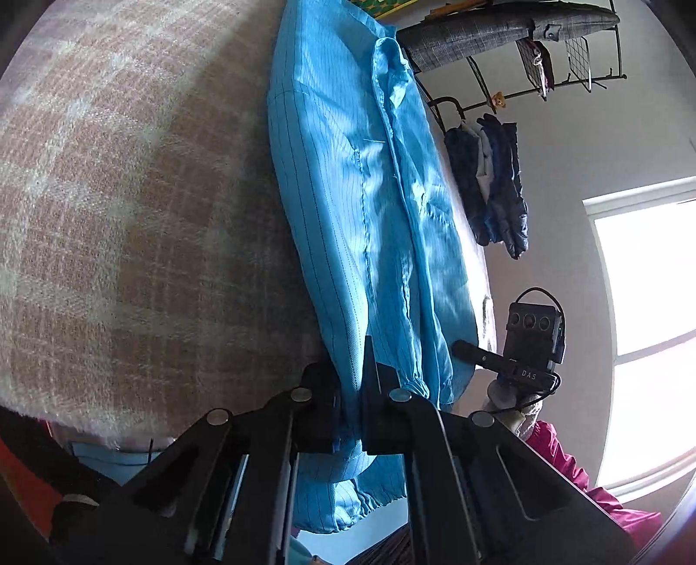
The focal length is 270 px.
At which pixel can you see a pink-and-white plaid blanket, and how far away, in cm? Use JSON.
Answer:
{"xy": [130, 217], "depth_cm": 8.4}

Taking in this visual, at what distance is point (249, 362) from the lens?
11.9cm

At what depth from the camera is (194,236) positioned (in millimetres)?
107

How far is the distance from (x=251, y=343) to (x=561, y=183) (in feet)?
5.483

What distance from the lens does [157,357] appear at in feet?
0.279

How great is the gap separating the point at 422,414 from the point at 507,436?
0.028 meters

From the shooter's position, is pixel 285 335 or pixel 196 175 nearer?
pixel 196 175

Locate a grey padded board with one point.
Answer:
[500, 34]

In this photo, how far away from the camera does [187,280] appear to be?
102 millimetres

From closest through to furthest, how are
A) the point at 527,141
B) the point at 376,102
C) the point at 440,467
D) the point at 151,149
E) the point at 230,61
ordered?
the point at 440,467, the point at 151,149, the point at 230,61, the point at 376,102, the point at 527,141

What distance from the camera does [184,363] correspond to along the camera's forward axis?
94mm

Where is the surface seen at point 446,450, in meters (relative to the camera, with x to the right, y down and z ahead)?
(0.025, 0.045, 0.055)

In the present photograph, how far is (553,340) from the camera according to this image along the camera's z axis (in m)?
0.230

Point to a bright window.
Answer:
[653, 304]

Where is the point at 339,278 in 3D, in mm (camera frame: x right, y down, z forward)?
(-3, 1, 103)

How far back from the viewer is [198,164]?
4.41 inches

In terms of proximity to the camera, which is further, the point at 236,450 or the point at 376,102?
the point at 376,102

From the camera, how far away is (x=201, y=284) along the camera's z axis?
10.7 centimetres

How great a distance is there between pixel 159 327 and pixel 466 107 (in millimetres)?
1655

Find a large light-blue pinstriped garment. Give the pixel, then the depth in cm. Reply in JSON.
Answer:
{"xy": [348, 195], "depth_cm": 17.6}

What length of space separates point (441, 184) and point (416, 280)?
18.1cm
